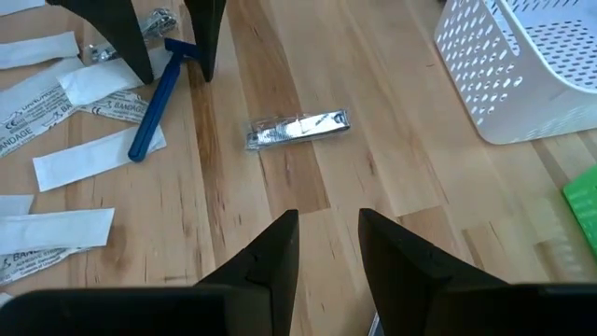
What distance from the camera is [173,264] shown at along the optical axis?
20.4 cm

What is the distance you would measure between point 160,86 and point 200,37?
0.054 meters

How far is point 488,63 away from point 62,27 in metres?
0.363

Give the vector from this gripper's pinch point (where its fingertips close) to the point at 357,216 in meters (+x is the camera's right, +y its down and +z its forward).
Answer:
(0.029, 0.016, 0.112)

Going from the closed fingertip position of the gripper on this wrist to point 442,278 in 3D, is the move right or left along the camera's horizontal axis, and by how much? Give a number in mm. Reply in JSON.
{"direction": "right", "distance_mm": 17}

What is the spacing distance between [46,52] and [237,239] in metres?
0.240

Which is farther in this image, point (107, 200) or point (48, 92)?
point (48, 92)

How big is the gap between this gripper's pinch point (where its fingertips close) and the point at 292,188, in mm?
120

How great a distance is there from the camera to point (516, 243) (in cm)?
21.8

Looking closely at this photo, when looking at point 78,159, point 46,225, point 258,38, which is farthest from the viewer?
point 258,38

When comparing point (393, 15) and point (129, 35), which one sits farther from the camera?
point (393, 15)

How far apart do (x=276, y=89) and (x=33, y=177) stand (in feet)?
0.643

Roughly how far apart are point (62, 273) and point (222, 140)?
0.453ft

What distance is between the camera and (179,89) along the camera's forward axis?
0.256m

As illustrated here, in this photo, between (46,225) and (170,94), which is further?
(170,94)

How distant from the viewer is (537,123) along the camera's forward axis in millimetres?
209

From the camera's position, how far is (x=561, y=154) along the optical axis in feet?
0.808

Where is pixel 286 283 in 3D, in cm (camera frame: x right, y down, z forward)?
(-0.4, 2.9, 7.6)

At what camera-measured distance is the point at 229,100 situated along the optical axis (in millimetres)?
254

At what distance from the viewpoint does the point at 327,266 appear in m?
0.207

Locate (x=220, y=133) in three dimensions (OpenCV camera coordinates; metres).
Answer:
(-0.066, -0.028, 0.242)

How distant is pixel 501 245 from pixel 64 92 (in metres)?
0.361

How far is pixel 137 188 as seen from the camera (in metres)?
0.223

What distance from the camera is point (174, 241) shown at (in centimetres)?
20.9

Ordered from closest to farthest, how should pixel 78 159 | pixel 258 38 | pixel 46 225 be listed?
pixel 46 225 < pixel 78 159 < pixel 258 38

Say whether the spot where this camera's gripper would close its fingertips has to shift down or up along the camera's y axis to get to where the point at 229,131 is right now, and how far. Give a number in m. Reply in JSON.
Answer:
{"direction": "up", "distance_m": 0.048}

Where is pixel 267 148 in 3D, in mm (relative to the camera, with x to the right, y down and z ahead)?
(-29, -15, 239)
